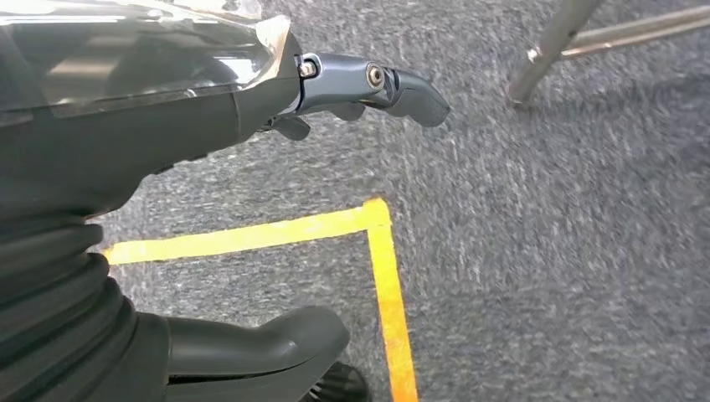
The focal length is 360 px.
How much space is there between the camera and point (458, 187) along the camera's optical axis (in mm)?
573

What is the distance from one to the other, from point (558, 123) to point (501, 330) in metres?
0.33

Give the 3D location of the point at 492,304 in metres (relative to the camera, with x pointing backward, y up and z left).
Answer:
(-0.547, -0.152, -0.208)

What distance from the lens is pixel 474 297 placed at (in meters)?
0.55

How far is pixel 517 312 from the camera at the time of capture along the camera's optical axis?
542 millimetres

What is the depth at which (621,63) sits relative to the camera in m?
0.56

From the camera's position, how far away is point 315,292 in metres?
0.58

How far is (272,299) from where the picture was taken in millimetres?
587

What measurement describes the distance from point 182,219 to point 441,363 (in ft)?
1.60

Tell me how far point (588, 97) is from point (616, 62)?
73 mm

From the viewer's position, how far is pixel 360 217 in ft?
1.91

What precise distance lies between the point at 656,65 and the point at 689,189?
19.8cm

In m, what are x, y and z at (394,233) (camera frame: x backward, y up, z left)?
(-0.575, -0.046, -0.061)

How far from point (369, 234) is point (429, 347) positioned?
0.20 m

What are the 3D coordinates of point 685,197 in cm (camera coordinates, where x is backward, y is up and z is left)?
(-52.9, 1.1, -48.8)

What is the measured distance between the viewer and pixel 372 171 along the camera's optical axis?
59.1cm

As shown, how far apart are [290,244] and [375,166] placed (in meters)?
0.19

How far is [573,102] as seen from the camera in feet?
1.85
